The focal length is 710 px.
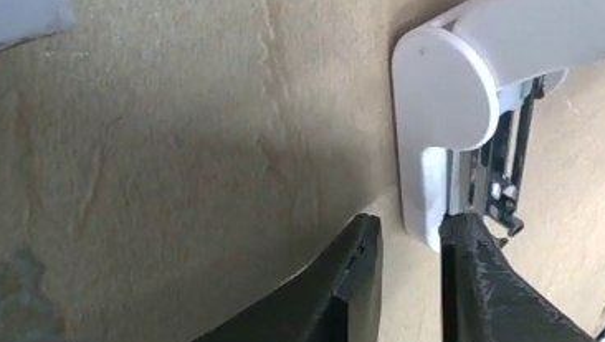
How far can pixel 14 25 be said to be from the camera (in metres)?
0.080

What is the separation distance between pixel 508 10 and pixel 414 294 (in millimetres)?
94

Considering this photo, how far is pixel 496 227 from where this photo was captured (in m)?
0.197

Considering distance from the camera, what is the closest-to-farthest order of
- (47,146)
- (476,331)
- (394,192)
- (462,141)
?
(476,331) → (47,146) → (462,141) → (394,192)

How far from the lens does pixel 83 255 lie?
118 mm

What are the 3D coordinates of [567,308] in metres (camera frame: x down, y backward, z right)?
(0.054, -0.267, 0.103)

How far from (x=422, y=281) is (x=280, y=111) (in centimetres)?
7.7

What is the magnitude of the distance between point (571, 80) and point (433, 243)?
0.070 metres

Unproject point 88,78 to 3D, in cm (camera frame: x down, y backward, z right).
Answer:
(-1.3, -10.5, -2.9)

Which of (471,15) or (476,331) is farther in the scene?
(471,15)

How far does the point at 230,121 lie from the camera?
0.124m

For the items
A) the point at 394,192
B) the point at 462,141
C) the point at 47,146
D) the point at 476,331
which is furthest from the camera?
the point at 394,192

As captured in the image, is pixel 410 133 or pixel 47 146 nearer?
pixel 47 146

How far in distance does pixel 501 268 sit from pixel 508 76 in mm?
34

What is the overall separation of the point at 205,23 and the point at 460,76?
4.5 centimetres

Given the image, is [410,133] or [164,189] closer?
[164,189]

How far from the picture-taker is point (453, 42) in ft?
0.402

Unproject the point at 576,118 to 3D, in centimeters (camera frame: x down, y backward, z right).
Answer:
(-1.6, -20.6, 8.3)

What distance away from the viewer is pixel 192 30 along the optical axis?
0.112 m

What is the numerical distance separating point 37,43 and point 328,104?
0.177 feet

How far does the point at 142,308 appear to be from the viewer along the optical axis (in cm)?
13.0

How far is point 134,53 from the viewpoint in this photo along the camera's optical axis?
0.108m

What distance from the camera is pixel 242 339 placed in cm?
8.5
